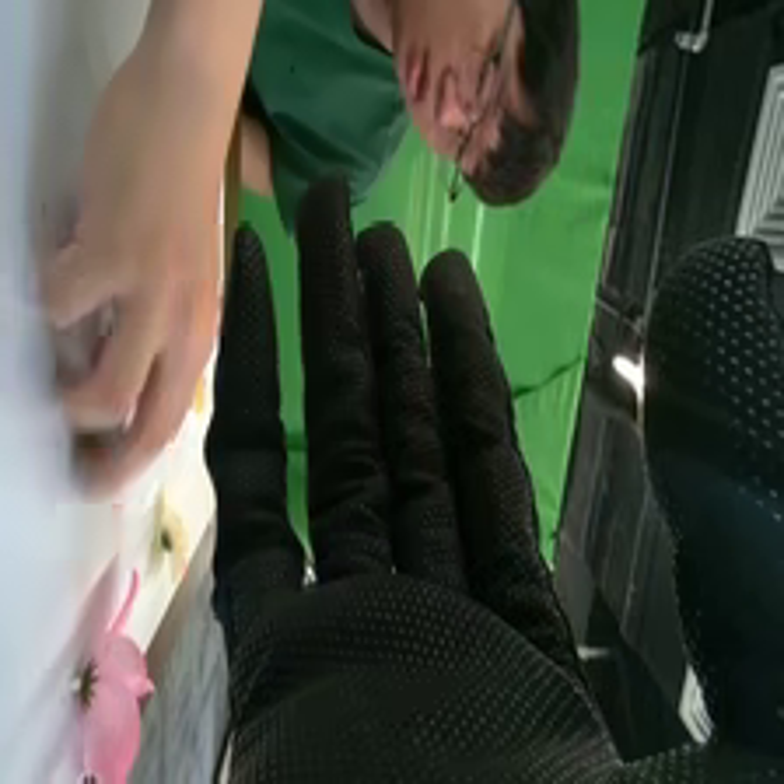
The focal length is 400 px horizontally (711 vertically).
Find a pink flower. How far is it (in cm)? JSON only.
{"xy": [113, 684], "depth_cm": 24.0}
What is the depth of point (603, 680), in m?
2.514
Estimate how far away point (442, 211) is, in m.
1.342
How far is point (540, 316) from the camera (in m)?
1.389
